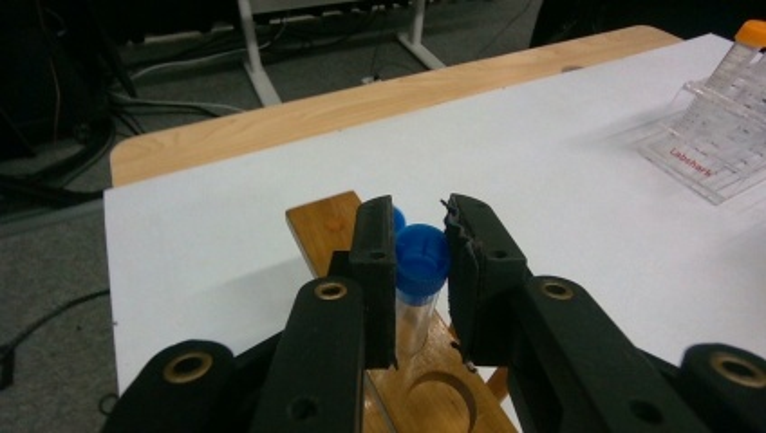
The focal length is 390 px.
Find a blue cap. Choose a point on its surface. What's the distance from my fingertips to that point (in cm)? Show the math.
Where the fingertips would meet: pixel (416, 243), depth ≈ 11.4 cm
Blue cap: pixel (421, 239), depth ≈ 9.8 cm
Ahead = object depth - fingertip depth = 9.8 - 11.4 = -1.6 cm
Right of the fingertips ≈ 0.0 cm
Down from the fingertips ≈ -0.2 cm
Straight-line distance = √(ahead² + right² + down²) = √((-1.6)² + 0.0² + (-0.2)²) = 1.6 cm
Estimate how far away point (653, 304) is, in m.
0.258
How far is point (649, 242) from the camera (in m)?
0.295
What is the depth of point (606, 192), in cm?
33.2
